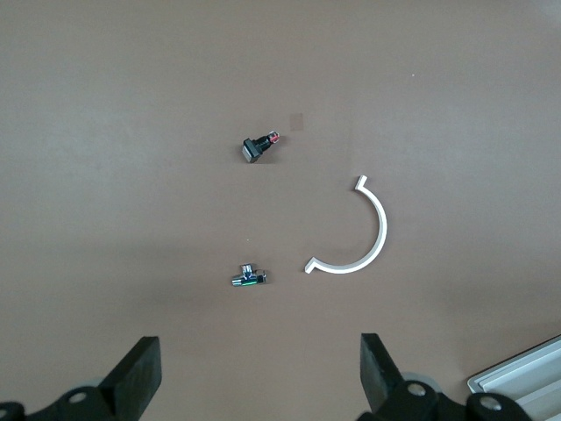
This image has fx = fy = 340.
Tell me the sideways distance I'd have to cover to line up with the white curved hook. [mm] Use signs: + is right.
+64

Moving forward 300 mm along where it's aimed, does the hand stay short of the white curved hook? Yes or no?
Yes

